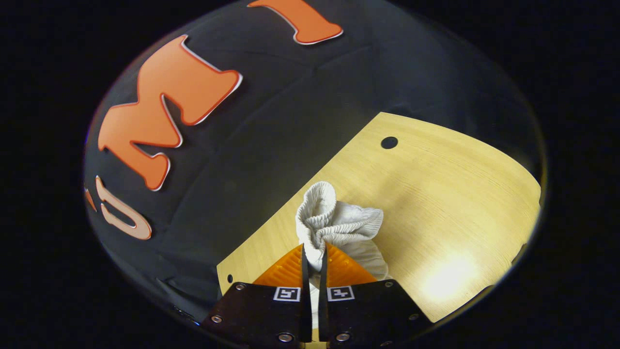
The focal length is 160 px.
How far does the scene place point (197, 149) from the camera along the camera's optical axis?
0.341m

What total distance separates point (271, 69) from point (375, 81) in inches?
13.23

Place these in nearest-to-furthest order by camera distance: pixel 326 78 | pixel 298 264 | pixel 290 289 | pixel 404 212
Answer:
1. pixel 290 289
2. pixel 298 264
3. pixel 404 212
4. pixel 326 78

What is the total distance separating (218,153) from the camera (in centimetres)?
38.7

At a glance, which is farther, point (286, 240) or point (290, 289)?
point (286, 240)

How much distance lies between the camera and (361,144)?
1.282 ft

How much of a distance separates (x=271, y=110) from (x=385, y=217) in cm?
40.5

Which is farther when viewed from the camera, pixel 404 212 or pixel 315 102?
pixel 315 102

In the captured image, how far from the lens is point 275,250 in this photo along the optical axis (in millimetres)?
332

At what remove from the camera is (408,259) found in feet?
0.554

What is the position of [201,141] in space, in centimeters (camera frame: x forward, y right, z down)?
(33.7, -30.1, -11.4)

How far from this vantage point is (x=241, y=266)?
362 millimetres

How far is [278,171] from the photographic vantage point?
47.7 centimetres

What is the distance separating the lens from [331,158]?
463mm

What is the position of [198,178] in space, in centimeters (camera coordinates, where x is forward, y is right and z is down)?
(39.2, -35.2, -0.1)

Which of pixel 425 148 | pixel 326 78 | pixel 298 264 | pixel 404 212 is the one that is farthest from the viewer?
pixel 326 78

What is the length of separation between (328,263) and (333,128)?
0.464 meters

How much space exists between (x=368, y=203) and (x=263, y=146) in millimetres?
340

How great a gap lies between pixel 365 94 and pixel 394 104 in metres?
0.109

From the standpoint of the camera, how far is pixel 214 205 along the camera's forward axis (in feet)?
1.495

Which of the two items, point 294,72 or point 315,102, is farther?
point 315,102

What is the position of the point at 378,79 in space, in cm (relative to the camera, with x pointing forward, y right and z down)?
(38.4, 22.5, -37.8)

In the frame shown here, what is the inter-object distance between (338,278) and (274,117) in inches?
17.37
